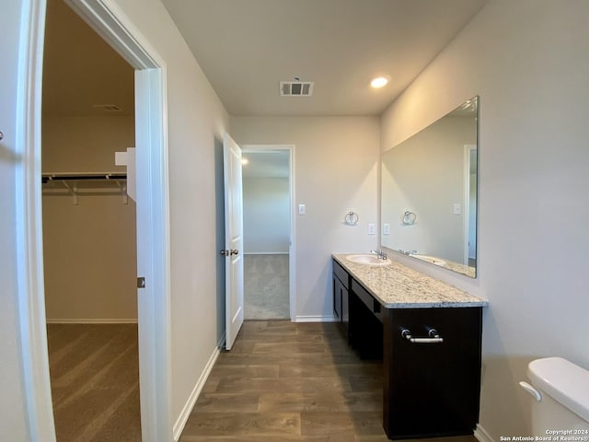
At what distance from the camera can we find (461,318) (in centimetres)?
142

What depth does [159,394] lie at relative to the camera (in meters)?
1.34

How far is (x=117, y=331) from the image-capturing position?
2.79 metres

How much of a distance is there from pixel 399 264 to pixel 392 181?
86 cm

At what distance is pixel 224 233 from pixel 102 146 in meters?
1.76

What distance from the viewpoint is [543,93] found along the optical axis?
3.55 feet

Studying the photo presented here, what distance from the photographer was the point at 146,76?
1.30 metres

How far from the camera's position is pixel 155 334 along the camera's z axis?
4.33 ft

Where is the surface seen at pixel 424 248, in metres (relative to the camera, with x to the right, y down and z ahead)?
(1.06, 0.22, 2.08)

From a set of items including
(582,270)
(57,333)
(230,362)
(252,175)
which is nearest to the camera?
(582,270)

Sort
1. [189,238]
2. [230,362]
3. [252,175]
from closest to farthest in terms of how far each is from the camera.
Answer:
[189,238], [230,362], [252,175]

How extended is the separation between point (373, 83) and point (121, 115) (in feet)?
8.80

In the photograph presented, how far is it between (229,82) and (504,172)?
2.06m

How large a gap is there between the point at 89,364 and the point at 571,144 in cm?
340

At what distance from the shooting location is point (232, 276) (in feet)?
8.18

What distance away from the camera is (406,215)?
2400 mm

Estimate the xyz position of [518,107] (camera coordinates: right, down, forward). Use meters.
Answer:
(1.06, -0.54, 1.20)

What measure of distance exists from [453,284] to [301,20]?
6.14ft

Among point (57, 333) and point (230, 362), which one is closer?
point (230, 362)

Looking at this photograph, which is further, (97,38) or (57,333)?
(57,333)

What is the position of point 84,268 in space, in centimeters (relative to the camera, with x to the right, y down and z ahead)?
(-241, 54, 291)

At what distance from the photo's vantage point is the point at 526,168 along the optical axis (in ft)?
3.81

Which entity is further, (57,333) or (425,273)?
(57,333)
